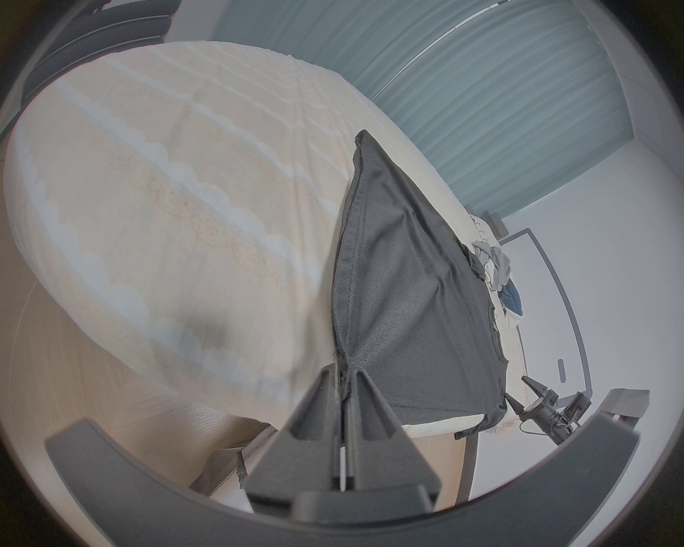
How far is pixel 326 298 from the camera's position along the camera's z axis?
125 millimetres

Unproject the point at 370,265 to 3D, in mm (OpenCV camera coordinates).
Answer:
(26, -7, 159)

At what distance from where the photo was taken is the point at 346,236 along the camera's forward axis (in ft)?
0.499

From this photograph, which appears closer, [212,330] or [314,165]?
[212,330]

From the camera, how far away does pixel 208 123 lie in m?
0.110

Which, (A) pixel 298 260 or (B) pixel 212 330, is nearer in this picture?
(B) pixel 212 330

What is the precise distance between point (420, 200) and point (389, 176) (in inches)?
4.06

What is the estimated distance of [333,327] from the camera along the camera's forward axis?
0.117 m

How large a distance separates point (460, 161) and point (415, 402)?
72.87 inches

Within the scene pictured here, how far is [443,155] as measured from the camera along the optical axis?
1.283 metres

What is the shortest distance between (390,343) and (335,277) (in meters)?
0.070

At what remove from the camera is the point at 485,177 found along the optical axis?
131.2cm

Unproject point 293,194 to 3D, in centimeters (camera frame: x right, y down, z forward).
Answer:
(-3.8, -6.5, 14.2)

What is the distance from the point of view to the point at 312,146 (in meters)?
0.192

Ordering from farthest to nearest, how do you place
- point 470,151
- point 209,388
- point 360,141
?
point 470,151 > point 360,141 > point 209,388

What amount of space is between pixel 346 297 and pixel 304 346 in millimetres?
43

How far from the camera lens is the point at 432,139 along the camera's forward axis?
1205mm

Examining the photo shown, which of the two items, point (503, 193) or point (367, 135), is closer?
point (367, 135)

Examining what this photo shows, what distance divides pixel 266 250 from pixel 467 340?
0.310 m

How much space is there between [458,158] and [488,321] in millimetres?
1541

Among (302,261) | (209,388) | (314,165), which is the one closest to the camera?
(209,388)

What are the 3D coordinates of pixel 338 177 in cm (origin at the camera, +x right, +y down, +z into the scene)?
(-0.3, -10.9, 19.7)

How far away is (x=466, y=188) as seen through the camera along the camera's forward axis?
4.783ft
